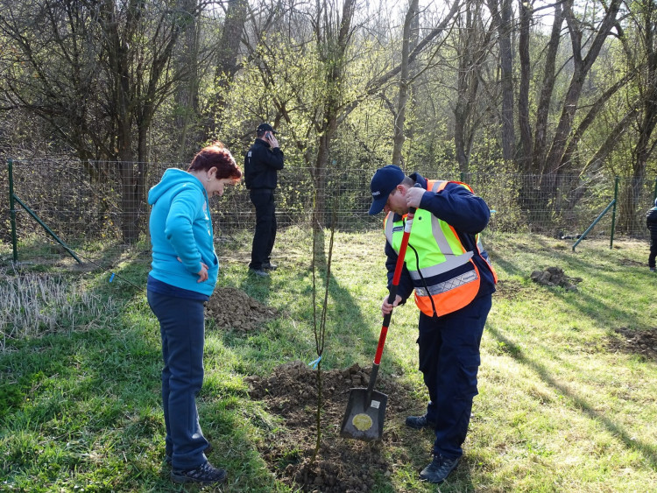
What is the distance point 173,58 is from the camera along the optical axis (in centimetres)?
915

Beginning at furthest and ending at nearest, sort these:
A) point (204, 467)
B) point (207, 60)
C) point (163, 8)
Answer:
point (207, 60)
point (163, 8)
point (204, 467)

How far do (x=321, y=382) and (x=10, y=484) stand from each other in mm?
2201

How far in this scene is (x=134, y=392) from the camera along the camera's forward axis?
3.73 m

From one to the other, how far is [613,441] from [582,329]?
9.19ft

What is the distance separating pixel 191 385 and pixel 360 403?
1.22m

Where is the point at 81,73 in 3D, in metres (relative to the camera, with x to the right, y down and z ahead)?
(-4.19, -2.93, 8.36)

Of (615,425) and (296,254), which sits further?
(296,254)

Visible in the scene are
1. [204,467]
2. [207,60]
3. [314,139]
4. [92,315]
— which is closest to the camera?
[204,467]

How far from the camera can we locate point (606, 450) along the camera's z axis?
11.1 ft

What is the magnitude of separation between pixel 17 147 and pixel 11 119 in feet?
1.81

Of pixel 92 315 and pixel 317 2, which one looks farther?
pixel 317 2

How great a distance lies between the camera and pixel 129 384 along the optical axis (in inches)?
152

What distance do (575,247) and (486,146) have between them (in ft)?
30.7

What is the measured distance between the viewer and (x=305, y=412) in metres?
3.73

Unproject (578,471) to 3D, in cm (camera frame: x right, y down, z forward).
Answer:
(157, 141, 309)

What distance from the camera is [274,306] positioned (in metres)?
6.11

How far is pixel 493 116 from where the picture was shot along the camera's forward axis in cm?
1908

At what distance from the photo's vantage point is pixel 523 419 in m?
3.76

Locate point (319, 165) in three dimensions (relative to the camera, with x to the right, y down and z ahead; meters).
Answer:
(-0.21, -1.89, 11.45)

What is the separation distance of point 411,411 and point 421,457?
0.62 meters

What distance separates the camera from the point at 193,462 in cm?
280
